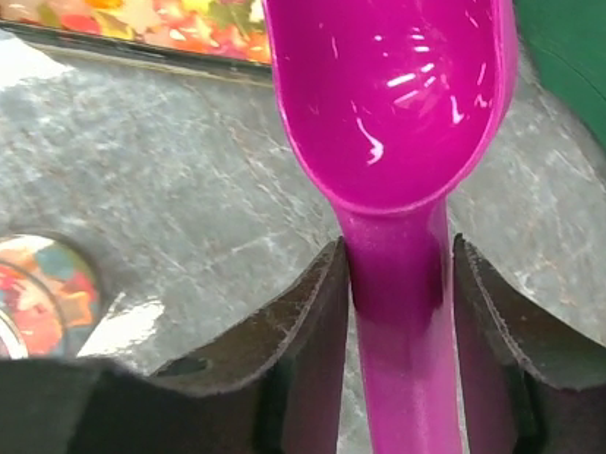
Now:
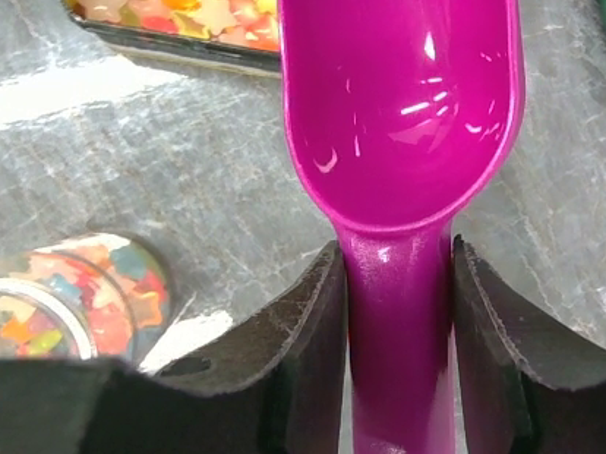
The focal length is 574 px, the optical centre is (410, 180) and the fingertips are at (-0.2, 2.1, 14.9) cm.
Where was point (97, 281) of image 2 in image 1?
[22, 283]
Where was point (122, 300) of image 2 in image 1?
[50, 301]
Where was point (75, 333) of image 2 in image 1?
[3, 336]
